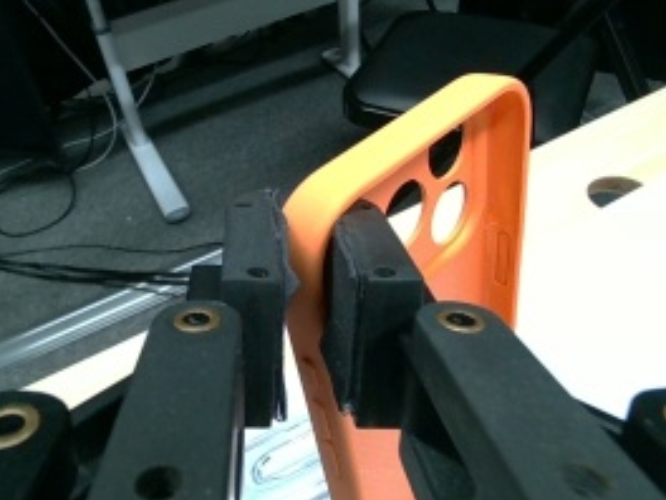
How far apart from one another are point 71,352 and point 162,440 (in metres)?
1.225

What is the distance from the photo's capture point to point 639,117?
55.1cm

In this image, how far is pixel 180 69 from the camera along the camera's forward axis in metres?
1.952

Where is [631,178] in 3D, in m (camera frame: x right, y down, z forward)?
(0.249, -0.061, 0.492)

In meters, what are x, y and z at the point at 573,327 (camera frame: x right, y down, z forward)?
(0.150, 0.048, 0.366)

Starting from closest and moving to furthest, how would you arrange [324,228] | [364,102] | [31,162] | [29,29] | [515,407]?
[515,407], [324,228], [364,102], [29,29], [31,162]

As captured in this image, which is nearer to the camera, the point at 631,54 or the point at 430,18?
the point at 430,18

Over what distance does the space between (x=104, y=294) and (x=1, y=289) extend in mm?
277

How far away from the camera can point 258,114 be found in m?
1.726

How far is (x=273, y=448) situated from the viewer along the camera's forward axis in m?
0.307

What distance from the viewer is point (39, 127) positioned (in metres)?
1.389

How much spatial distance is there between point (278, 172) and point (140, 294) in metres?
0.520

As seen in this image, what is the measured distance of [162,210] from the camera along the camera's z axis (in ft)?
4.551

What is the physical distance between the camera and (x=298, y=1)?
163.9 centimetres

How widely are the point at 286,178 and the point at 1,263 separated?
778mm

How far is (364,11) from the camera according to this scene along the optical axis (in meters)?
2.127

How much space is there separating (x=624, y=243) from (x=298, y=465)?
27.8 centimetres

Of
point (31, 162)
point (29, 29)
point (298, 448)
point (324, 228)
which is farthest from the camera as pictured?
point (31, 162)

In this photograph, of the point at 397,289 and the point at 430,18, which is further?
the point at 430,18

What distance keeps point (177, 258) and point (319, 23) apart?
1268 mm

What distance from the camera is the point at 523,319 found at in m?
0.372

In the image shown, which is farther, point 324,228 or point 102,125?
point 102,125

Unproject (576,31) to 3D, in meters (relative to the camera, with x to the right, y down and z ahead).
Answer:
(0.307, -0.279, 0.732)
